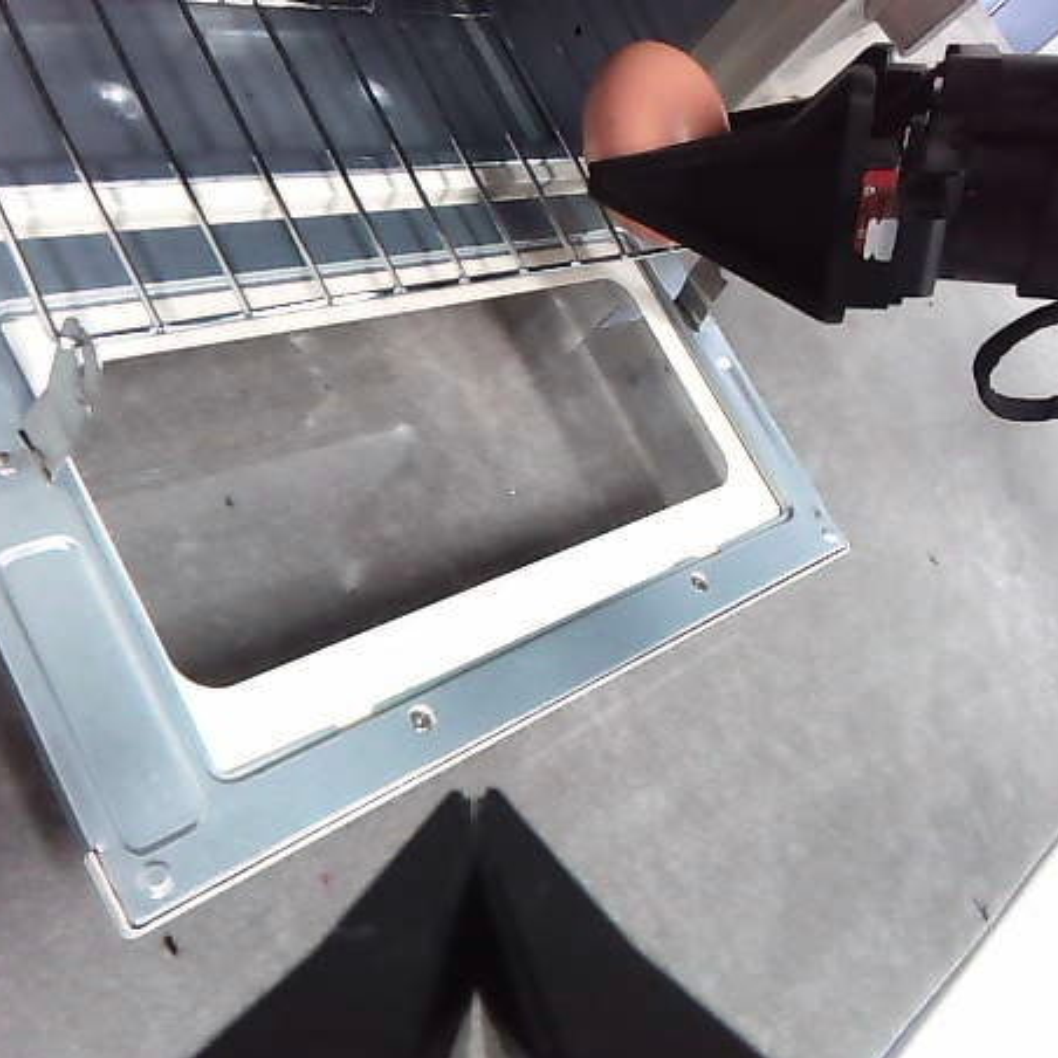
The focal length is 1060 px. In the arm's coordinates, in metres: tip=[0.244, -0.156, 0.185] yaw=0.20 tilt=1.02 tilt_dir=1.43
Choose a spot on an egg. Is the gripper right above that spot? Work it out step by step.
Egg: pixel (649, 106)
Spot straight below the gripper: (141, 1041)
Gap right in the image ≈ 0.084 m
Gap up in the image ≈ 0.255 m
Image right, in the arm's axes = (cos(yaw), sin(yaw)) = (cos(0.20), sin(0.20)) = (0.980, 0.199)
Image up, in the arm's axes = (-sin(yaw), cos(yaw)) = (-0.199, 0.980)
Move = gap right · image right + gap up · image up = 0.084 · (0.980, 0.199) + 0.255 · (-0.199, 0.980) = (0.032, 0.267) m
Target = tip + move = (0.244, -0.156) + (0.032, 0.267) = (0.276, 0.111) m
Distance to move = √(0.032² + 0.267²) = 0.269 m
Lined up (within 0.02 m)? 0.269 ≥ 0.02, so no
